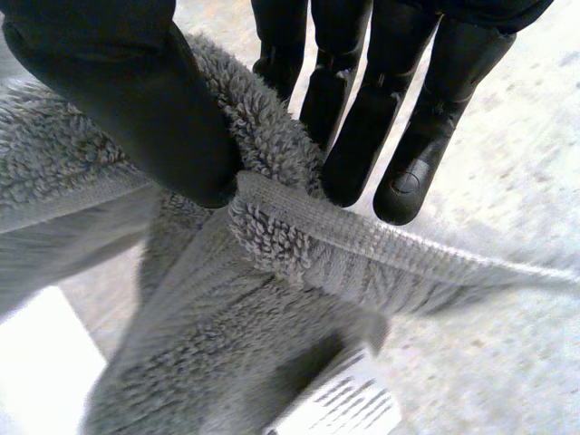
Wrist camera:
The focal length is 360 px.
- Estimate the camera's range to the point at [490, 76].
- 56.5 cm from the camera.
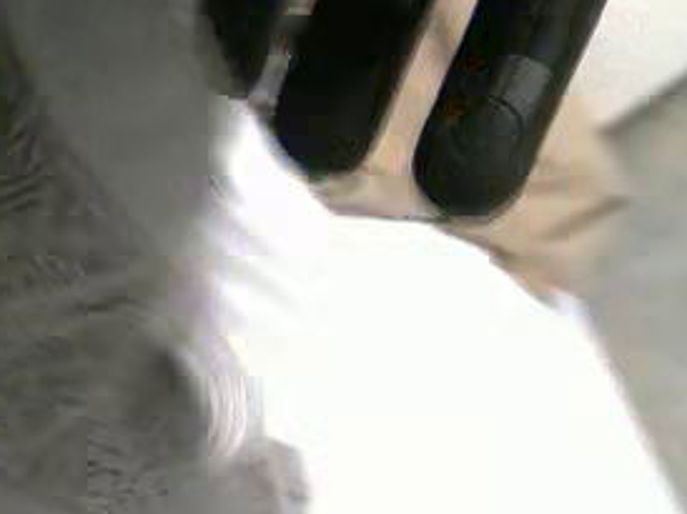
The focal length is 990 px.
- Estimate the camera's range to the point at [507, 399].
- 59.2 cm from the camera.
